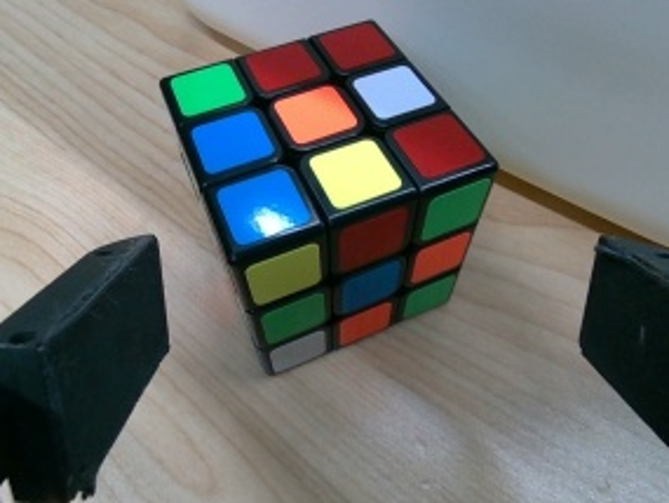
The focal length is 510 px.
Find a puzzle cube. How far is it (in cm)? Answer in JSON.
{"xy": [341, 168], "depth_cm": 9.9}
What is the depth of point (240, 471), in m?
0.122
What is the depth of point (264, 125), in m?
0.106
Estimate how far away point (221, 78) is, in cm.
11.5
